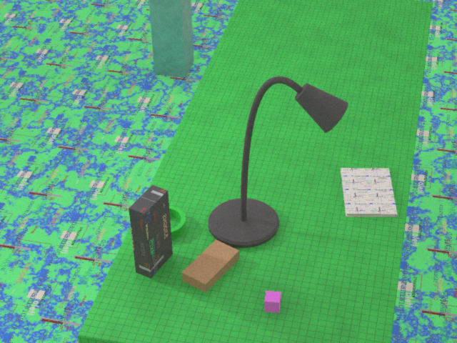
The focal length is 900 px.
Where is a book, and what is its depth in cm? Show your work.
Pixel: (368, 192)
Opposite edges: (343, 192), (393, 192)
Span in pixels = 393 − 343 = 50 px
Physical span ≈ 11.6 cm
Depth = focal length × physical span / span in pixels = 900 × 11.6 / 50 = 208.8 cm
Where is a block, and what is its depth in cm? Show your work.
Pixel: (272, 301)
Opposite edges: (271, 312), (273, 291)
Span in pixels = √((273 − 271)² + (312 − 291)²) = 21 px
Physical span ≈ 4.2 cm
Depth = focal length × physical span / span in pixels = 900 × 4.2 / 21 = 180.0 cm
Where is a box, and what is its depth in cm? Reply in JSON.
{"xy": [151, 231], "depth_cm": 186.0}
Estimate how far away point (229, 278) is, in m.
1.923
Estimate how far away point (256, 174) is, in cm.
220.4
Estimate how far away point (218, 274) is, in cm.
190.7
